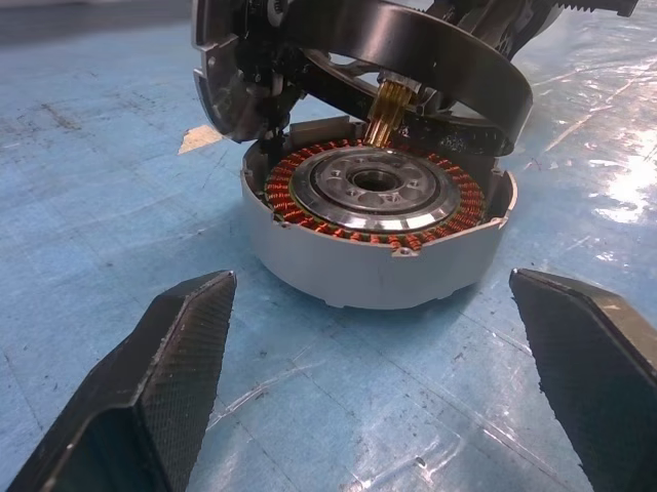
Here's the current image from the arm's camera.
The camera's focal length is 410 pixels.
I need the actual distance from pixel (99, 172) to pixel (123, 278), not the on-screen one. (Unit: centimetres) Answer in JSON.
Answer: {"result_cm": 8.7}
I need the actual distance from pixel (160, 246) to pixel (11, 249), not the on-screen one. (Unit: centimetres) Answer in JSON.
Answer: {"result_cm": 5.5}
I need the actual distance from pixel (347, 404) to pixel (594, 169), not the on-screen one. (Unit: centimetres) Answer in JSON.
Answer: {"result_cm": 19.2}
